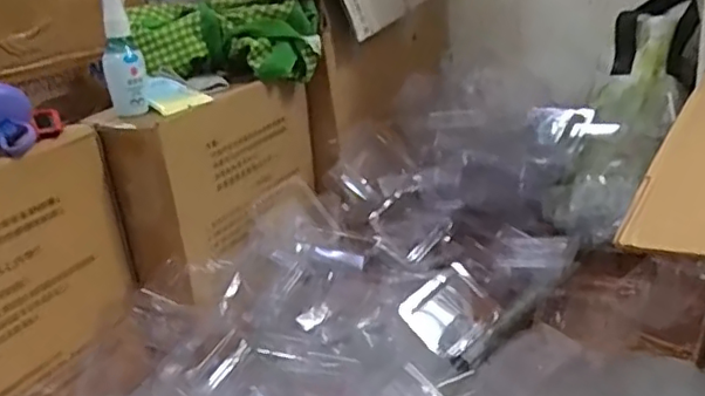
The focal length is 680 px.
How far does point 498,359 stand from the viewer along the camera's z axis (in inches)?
26.16

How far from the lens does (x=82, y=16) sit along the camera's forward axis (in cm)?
86.5

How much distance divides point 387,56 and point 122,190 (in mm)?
479

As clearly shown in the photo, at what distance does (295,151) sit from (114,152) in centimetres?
25.1

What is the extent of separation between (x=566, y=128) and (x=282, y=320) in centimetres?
44.2

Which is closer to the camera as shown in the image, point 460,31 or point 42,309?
point 42,309

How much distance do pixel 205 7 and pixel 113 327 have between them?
1.218 ft

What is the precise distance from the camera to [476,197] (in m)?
1.01

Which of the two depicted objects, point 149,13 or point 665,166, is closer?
point 665,166

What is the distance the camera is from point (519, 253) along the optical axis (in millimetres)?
822

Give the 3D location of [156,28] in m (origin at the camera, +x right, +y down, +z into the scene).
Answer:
(-0.223, -0.192, 0.758)

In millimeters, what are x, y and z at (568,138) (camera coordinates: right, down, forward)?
(263, -72, 875)

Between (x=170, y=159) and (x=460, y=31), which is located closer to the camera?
(x=170, y=159)

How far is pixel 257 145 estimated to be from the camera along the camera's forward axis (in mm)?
765

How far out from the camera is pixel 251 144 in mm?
753

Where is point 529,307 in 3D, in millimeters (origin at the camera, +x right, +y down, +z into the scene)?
(185, 116, 737)

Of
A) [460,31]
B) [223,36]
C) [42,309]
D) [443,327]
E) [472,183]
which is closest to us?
[42,309]

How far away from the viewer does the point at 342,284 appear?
0.73 metres

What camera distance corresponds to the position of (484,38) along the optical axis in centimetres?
110.3

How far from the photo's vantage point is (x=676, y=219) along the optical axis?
53.3 centimetres

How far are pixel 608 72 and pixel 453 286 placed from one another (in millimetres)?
398

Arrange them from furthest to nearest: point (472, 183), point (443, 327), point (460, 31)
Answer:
point (460, 31), point (472, 183), point (443, 327)

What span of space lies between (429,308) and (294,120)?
0.29 meters
